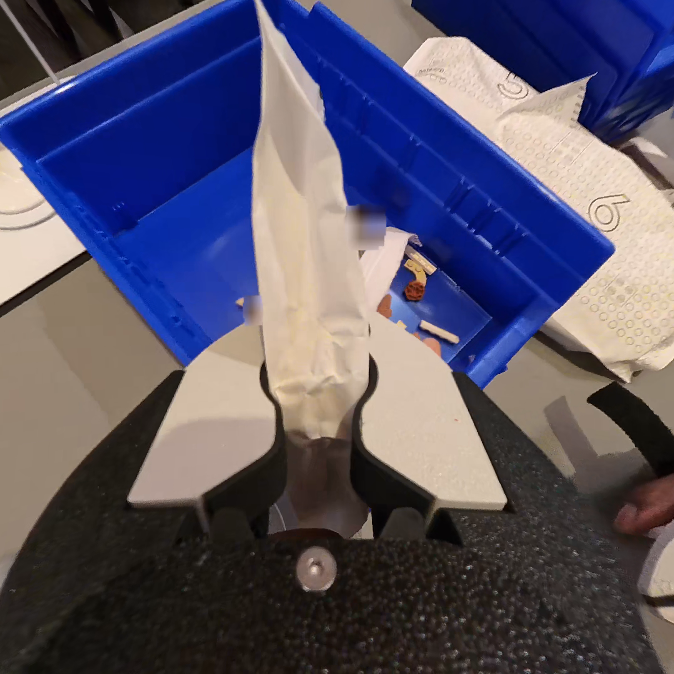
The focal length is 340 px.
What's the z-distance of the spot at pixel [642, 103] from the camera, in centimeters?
35.0 centimeters
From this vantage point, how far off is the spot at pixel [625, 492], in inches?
10.2 inches
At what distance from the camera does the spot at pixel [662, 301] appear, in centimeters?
26.3 centimeters
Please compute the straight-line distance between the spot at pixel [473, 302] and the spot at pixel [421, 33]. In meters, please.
0.314 meters
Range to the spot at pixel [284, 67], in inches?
2.9 inches
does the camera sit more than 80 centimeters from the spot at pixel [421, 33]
no
